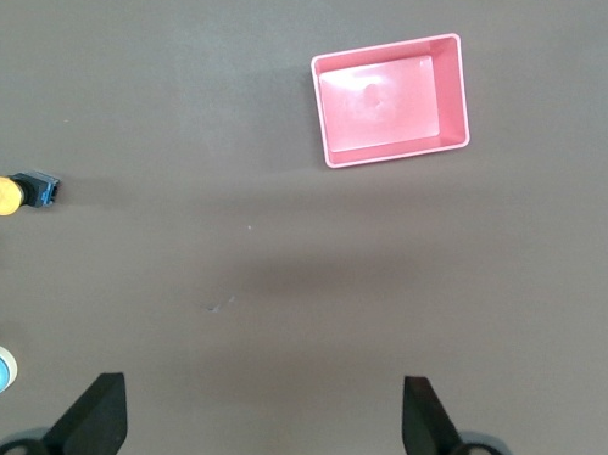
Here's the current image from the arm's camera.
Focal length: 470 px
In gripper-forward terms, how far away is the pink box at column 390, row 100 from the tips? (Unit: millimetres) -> Approx. 379mm.
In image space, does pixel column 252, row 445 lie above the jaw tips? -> No.
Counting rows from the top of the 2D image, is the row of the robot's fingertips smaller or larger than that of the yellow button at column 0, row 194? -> Larger.
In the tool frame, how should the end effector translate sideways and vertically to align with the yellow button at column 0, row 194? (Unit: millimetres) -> Left by 285mm, up by 47mm.
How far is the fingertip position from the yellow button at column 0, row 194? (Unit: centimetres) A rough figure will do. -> Approx. 43cm.
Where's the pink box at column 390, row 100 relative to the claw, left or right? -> Right.
